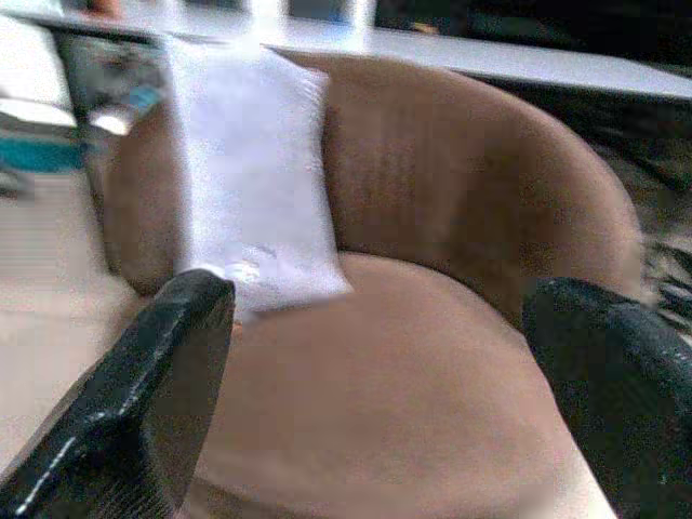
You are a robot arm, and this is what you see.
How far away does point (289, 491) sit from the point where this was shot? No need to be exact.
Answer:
About 505 millimeters.
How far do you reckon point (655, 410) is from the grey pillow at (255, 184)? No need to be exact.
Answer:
About 611 millimeters.
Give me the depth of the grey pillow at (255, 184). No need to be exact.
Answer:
About 633 millimeters.
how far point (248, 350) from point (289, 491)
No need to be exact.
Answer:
About 193 millimeters.
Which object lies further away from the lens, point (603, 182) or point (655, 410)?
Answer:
Point (603, 182).
